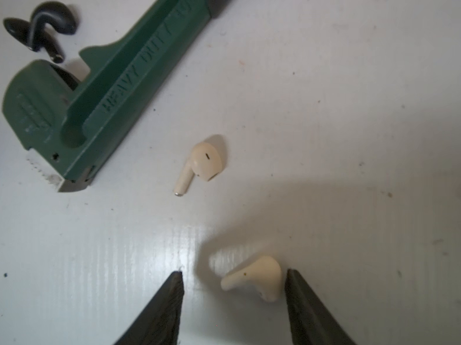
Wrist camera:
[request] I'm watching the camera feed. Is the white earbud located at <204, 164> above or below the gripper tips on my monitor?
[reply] above
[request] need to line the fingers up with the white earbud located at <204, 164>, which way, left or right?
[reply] left
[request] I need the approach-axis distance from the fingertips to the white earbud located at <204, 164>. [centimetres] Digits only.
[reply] 2.4
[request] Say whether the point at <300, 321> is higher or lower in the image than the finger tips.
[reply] lower
